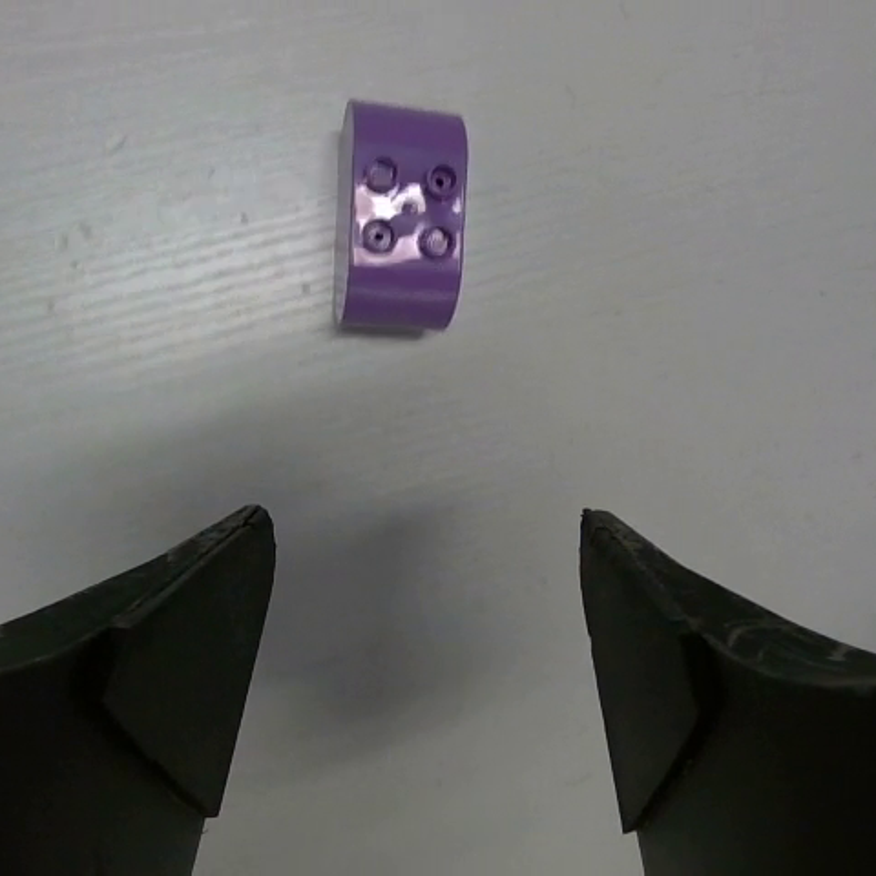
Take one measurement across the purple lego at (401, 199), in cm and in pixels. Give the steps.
Real size ≈ 5.9 cm
Endpoints: (395, 327), (406, 108)
Size in pixels = √((406 - 395)² + (327 - 108)²) = 219 px
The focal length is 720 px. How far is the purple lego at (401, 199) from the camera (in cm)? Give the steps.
Distance = focal length · real size / size in pixels = 720 · 5.9 / 219 = 19.4 cm
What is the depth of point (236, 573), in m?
0.125
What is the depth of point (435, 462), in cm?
24.4
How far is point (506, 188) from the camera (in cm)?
23.8
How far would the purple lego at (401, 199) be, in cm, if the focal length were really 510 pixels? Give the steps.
Distance = focal length · real size / size in pixels = 510 · 5.9 / 219 = 13.7 cm
